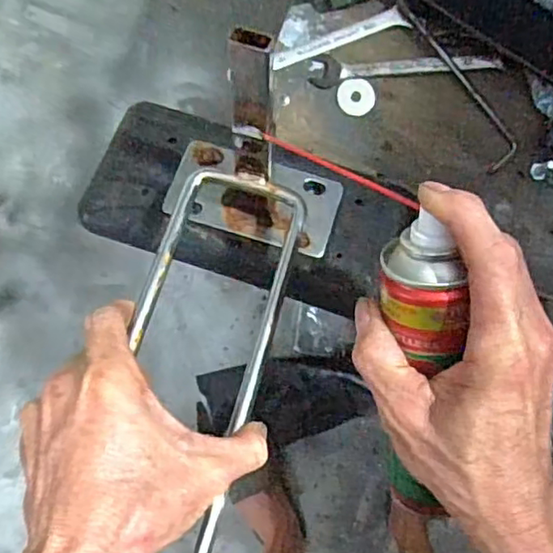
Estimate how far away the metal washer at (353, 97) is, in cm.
49.2
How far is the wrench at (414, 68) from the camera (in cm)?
48.6
